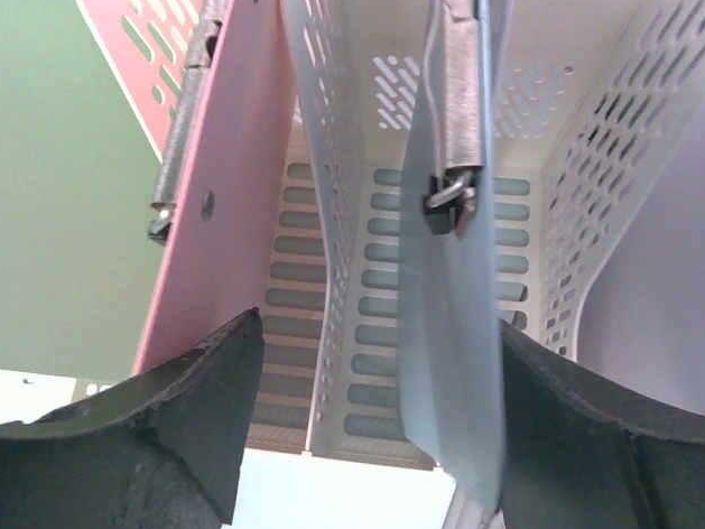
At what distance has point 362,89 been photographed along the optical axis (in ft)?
1.117

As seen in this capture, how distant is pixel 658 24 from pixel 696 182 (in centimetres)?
9.8

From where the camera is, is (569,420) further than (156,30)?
No

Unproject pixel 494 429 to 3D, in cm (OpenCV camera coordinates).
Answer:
(3.1, 3.6, 10.3)

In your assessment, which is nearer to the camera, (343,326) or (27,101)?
(27,101)

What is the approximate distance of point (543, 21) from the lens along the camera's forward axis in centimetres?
26.6

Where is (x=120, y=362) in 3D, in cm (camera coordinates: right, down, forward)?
(-14.1, 6.0, 29.9)

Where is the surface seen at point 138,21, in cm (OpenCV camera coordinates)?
(-9.6, -10.9, 21.9)

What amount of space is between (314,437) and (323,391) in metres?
0.036

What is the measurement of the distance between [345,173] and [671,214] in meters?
0.206

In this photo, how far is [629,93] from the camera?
0.252 m

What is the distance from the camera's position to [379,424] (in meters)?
0.374

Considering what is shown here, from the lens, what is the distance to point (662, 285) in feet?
0.879

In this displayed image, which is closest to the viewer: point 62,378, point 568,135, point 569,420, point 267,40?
point 569,420

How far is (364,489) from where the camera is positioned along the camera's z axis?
1.212 ft

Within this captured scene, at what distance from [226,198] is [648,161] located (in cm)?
19.6

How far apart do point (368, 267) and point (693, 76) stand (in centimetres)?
26.8

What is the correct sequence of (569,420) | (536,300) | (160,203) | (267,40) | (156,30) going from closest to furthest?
(569,420), (160,203), (267,40), (156,30), (536,300)

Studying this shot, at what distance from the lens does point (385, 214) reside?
0.423 meters

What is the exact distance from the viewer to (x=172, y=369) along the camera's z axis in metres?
0.097

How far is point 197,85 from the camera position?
0.118 metres

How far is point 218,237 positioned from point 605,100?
26.3 centimetres
